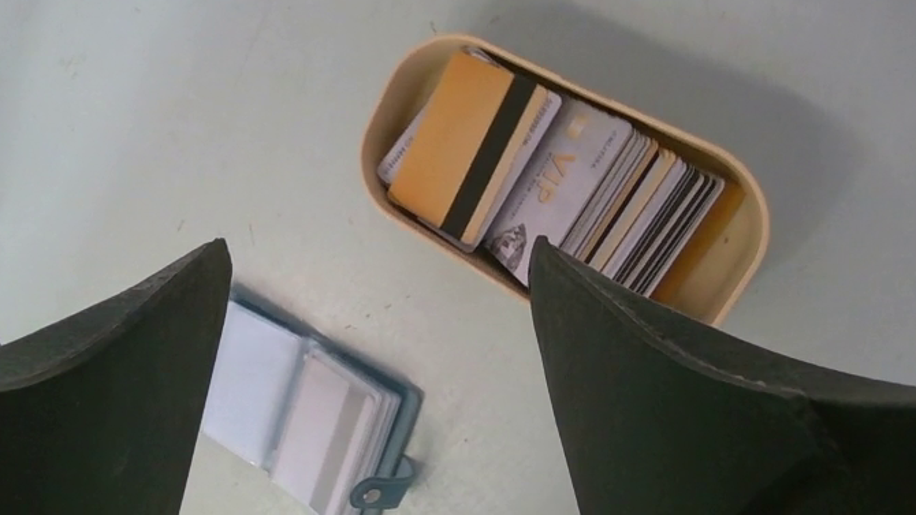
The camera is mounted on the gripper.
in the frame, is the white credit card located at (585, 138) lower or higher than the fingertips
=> higher
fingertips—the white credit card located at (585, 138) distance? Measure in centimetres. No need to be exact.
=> approx. 16 cm
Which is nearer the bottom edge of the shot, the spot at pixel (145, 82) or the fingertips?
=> the fingertips
